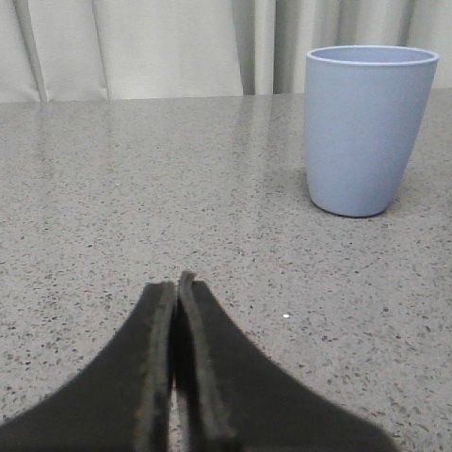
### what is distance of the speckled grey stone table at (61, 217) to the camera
~33.4 cm.

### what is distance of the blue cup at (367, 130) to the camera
~28.2 cm.

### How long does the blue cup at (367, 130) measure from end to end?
~12.1 cm.

